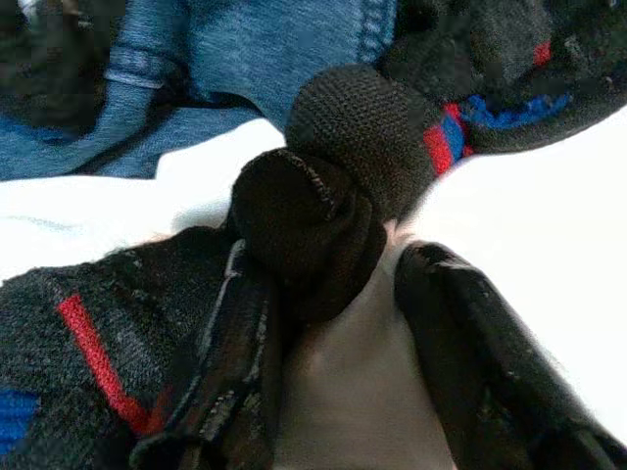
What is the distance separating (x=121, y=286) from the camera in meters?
0.085

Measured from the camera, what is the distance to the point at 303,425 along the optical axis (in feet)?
0.272

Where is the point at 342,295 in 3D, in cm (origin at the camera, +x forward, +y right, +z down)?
(8.9, 0.6, 1.5)

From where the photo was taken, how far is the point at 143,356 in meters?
0.078

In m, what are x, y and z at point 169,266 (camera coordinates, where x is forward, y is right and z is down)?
(0.091, -0.033, 0.009)

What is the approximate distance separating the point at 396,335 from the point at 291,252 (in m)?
0.035

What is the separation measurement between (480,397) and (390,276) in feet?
0.136

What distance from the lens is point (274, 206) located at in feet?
0.244

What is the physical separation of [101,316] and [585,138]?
0.126m

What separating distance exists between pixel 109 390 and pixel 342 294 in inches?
1.97

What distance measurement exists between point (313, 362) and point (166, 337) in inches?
1.26

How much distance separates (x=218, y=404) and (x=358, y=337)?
1.73 inches

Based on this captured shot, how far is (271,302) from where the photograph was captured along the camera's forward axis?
71 millimetres

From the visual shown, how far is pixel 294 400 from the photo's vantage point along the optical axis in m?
0.084

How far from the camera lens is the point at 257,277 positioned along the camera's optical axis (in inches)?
2.90

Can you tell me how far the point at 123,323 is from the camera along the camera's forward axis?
3.17 inches

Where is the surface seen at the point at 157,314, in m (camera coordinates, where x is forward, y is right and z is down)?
(0.082, -0.033, 0.018)

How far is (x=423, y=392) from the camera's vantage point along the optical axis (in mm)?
85
